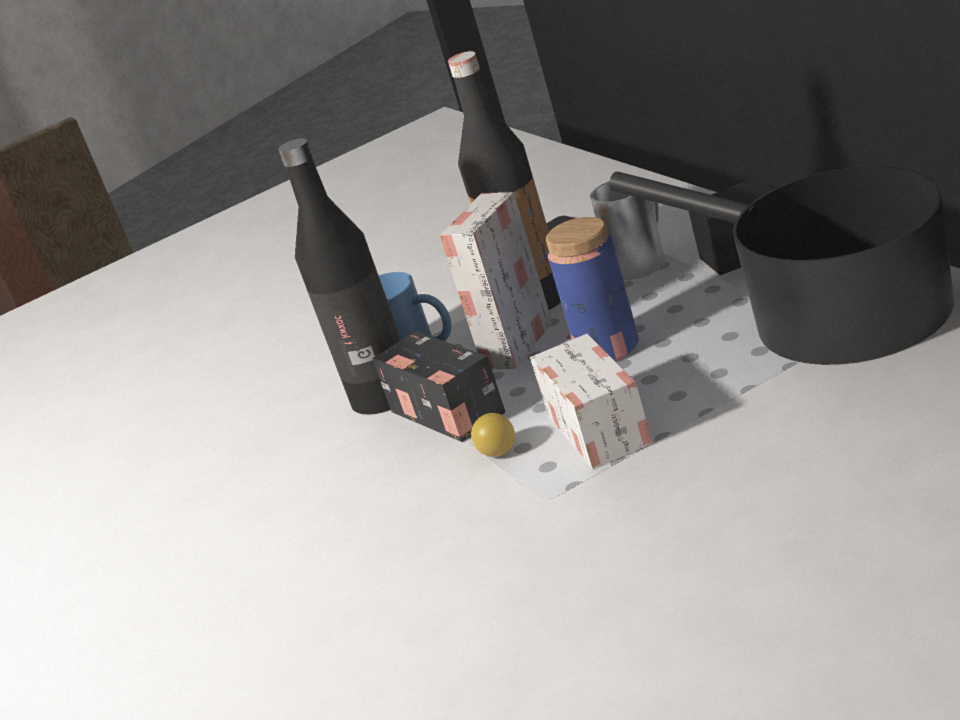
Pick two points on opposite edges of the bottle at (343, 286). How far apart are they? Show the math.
True size ≈ 30.6 cm
Edges: (292, 140), (387, 410)
Size in the image = √((387 - 292)² + (410 - 140)²) = 286 px
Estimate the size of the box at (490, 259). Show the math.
True size ≈ 17.8 cm
Edges: (473, 202), (520, 361)
Size in the image = √((520 - 473)² + (361 - 202)²) = 166 px
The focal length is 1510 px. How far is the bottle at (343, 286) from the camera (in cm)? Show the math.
Depth = focal length × true size / size in the image = 1510 × 30.6 / 286 = 161.6 cm
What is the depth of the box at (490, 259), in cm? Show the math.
Depth = focal length × true size / size in the image = 1510 × 17.8 / 166 = 161.9 cm
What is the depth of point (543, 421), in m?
1.507
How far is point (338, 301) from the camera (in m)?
1.555
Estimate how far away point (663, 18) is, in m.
2.159
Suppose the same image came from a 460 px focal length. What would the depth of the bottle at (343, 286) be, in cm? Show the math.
Depth = focal length × true size / size in the image = 460 × 30.6 / 286 = 49.2 cm
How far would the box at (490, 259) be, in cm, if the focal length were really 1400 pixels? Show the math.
Depth = focal length × true size / size in the image = 1400 × 17.8 / 166 = 150.1 cm
